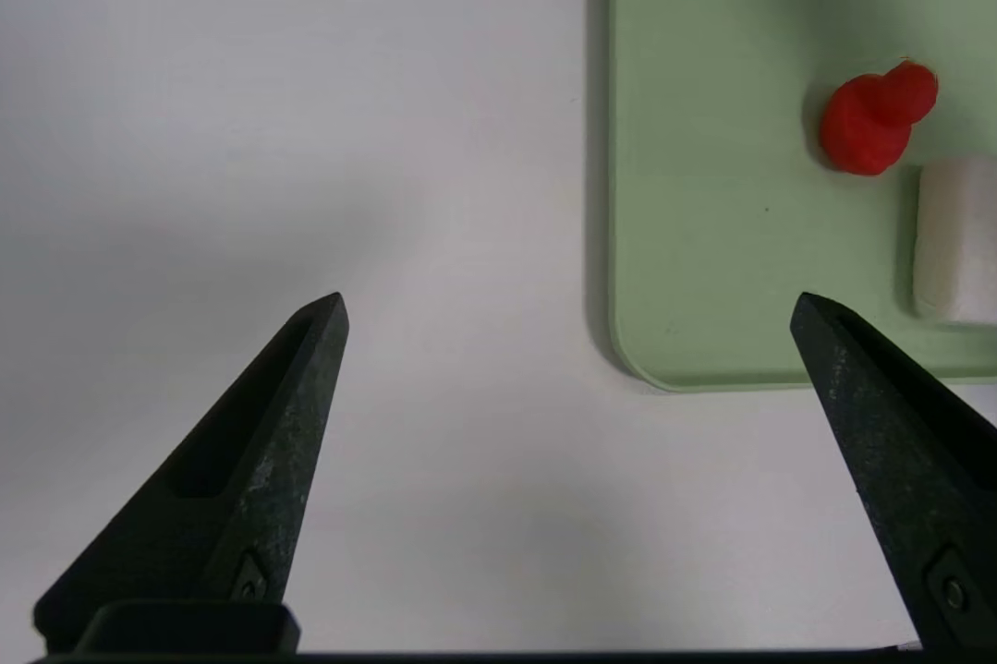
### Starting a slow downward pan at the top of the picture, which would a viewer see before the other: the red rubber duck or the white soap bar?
the red rubber duck

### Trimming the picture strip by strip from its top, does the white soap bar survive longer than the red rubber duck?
yes

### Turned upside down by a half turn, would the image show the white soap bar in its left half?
yes

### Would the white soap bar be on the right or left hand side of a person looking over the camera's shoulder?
right

